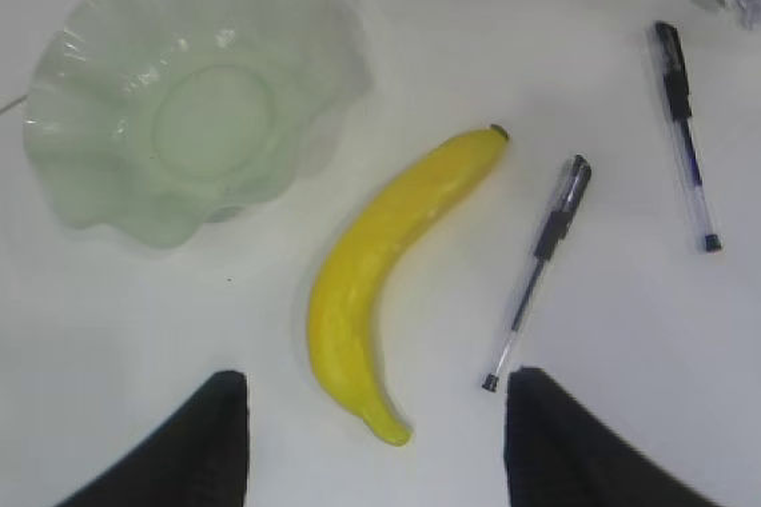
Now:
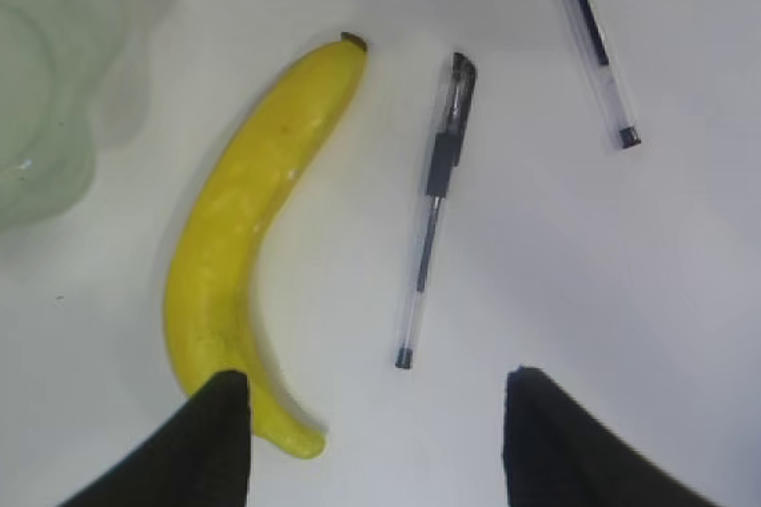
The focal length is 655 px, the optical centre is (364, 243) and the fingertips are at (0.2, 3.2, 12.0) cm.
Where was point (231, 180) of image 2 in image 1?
[387, 208]
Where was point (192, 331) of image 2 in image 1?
[328, 313]
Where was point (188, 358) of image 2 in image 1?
[319, 335]
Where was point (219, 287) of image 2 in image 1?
[359, 285]
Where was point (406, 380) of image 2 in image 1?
[489, 402]
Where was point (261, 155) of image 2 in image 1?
[413, 194]
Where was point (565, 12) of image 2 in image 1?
[671, 142]
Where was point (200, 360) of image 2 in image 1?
[328, 338]
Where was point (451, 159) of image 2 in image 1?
[560, 233]
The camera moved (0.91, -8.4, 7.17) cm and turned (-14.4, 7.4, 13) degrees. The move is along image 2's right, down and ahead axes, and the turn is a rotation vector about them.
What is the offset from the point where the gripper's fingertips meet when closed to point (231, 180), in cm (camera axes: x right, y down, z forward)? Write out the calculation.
In image 1: (387, 208)
Lens distortion: small
With the camera's turn undone = (387, 208) rotated by (14.4, -7.4, -13) degrees = (273, 43)
Disparity in y = 43 - 180 = -137 px
Pixels from centre = 43 - 243 = -200 px
Depth = (focal length × move down - pixels from centre × move ahead) / disparity = (655 × (-8.4) - (-200) × 7.17) / (-137) = (-5502 - (-1434)) / (-137) = -4068 / (-137) = 29.7 cm
Right of the camera = (x - centre x) × depth / focal length = (231 - 364) × 29.7 / 655 = -6.0 cm
Down from the camera = (y - centre y) × depth / focal length = (180 - 243) × 29.7 / 655 = -2.9 cm
From the fingertips = (right, down, depth) - fingertips = (-6.0, -2.9, 29.7) - (0.2, 3.2, 12.0) = (-6.2, -6.1, 17.7) cm
Between the fingers? no
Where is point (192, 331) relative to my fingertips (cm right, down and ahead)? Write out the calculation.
In image 1: (328, 313)
Lens distortion: small
With the camera's turn undone = (328, 313) rotated by (14.4, -7.4, -13) degrees = (240, 165)
Disparity in y = 165 - 331 = -166 px
Pixels from centre = 165 - 243 = -78 px
Depth = (focal length × move down - pixels from centre × move ahead) / disparity = (655 × (-8.4) - (-78) × 7.17) / (-166) = (-5502 - (-559.26)) / (-166) = -4942.74 / (-166) = 29.8 cm
Right of the camera = (x - centre x) × depth / focal length = (192 - 364) × 29.8 / 655 = -7.8 cm
Down from the camera = (y - centre y) × depth / focal length = (331 - 243) × 29.8 / 655 = 4.0 cm
From the fingertips = (right, down, depth) - fingertips = (-7.8, 4.0, 29.8) - (0.2, 3.2, 12.0) = (-8.0, 0.8, 17.8) cm
Between the fingers? no
